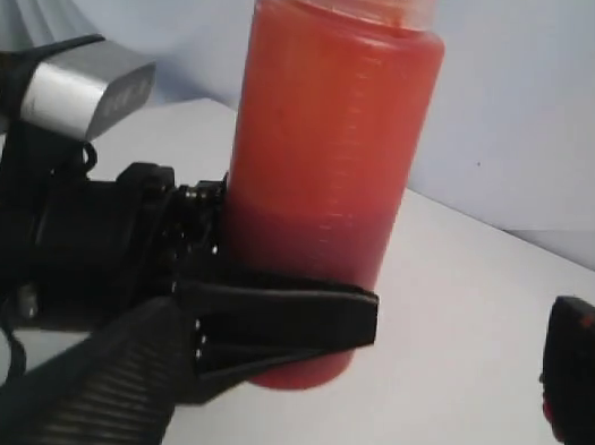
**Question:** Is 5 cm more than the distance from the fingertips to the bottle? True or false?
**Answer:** False

